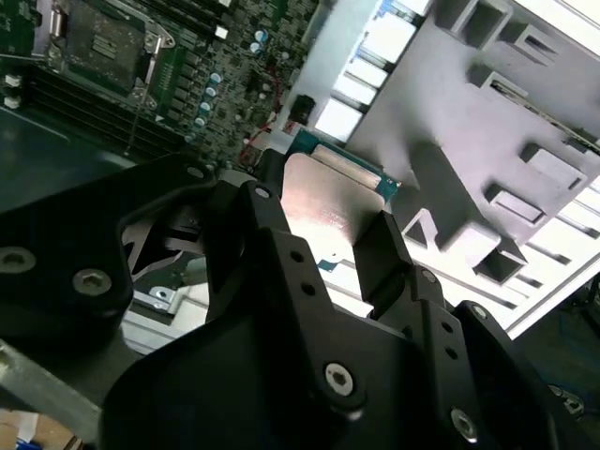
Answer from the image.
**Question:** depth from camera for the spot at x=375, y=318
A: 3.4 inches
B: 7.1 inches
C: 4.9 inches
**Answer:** C

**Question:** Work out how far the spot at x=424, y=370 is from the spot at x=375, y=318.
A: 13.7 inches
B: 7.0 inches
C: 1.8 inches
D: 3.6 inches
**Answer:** C

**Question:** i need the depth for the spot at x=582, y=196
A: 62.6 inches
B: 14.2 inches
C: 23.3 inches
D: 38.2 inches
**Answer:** B

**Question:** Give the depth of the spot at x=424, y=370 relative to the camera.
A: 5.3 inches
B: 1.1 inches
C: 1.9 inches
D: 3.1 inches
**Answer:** D

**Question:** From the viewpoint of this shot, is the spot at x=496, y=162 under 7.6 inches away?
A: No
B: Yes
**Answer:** A

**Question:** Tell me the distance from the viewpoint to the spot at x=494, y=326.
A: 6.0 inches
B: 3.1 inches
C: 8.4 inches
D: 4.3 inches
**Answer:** D

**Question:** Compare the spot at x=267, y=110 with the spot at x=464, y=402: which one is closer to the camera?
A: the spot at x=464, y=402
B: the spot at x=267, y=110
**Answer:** A

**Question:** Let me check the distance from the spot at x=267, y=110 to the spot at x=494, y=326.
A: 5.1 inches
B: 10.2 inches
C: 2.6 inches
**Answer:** B

